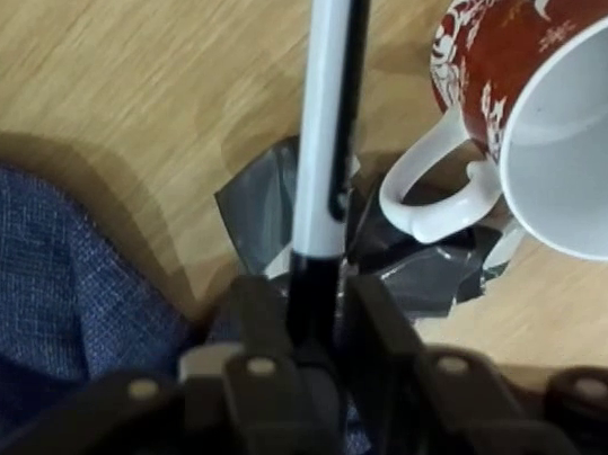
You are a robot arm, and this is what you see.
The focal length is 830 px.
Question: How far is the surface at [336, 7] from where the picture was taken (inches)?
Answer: ~5.8 inches

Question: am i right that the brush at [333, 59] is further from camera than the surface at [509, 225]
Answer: no

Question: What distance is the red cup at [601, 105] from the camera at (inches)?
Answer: ~14.6 inches

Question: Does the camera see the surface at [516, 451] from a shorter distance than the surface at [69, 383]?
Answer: yes

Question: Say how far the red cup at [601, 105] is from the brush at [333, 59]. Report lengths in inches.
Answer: ~9.8 inches

